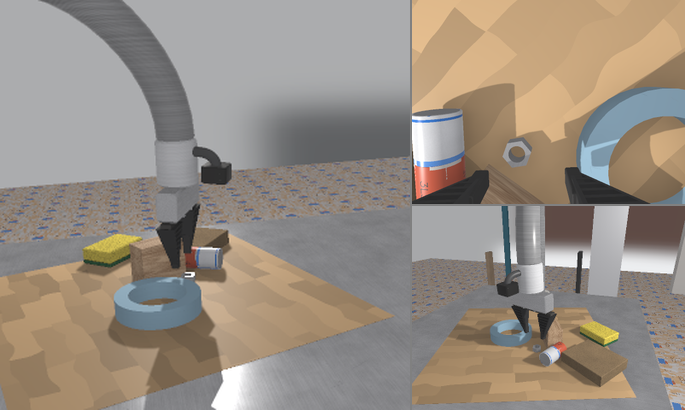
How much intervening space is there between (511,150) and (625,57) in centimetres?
11.6

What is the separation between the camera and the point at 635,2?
0.144 m

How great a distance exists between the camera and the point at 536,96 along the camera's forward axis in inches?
6.02

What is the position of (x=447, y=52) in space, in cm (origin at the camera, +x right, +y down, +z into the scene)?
(-8.0, -3.9, 14.9)

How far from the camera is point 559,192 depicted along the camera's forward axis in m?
0.163

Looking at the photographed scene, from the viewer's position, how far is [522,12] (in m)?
0.145

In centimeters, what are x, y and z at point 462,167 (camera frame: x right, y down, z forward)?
(-6.3, 4.8, 14.2)

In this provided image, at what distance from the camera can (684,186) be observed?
6.37 inches

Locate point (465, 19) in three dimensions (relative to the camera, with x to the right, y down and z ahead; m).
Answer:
(-0.065, -0.064, 0.146)

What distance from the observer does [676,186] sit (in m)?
0.162

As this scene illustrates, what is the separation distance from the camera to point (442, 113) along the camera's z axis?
0.433ft

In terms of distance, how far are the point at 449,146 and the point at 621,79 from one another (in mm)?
133

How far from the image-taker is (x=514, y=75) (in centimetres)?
15.1

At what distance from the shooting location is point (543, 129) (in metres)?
0.156
